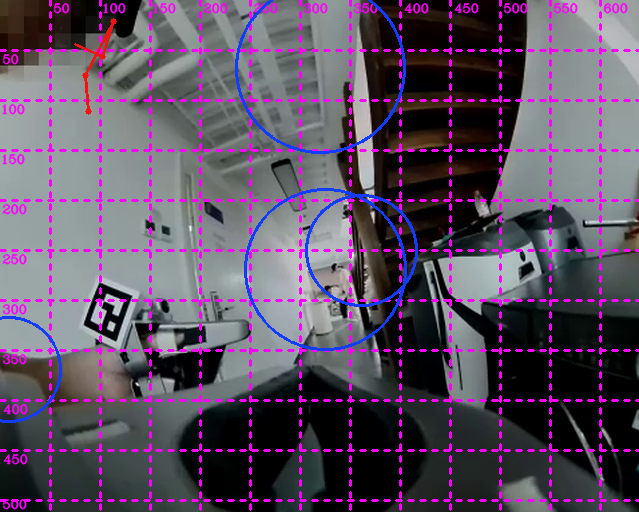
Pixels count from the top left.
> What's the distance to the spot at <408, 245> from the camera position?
Estimated at 2.13m.
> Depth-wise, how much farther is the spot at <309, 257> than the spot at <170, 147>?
That's about 2.77m.
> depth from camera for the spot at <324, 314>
Close to 3.71m.
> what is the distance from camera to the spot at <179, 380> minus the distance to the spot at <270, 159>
Just about -2.02m.
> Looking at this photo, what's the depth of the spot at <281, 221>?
The spot at <281, 221> sits about 3.72m away.
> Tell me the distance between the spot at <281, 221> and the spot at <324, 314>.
I'd say 1.94m.
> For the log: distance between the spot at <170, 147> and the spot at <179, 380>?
1.56m
